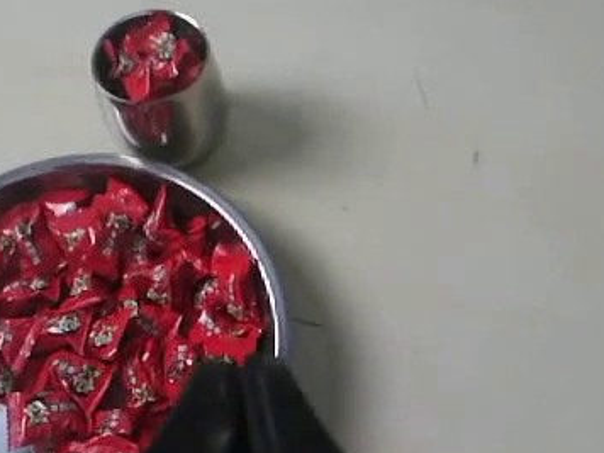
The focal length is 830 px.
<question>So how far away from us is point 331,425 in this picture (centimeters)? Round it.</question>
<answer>44</answer>
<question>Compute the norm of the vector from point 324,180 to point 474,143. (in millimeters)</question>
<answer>92</answer>
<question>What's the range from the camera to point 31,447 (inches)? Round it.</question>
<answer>17</answer>
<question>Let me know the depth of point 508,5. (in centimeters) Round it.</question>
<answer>56</answer>
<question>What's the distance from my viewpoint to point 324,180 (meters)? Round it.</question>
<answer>0.50</answer>
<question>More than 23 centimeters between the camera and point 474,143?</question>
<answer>Yep</answer>
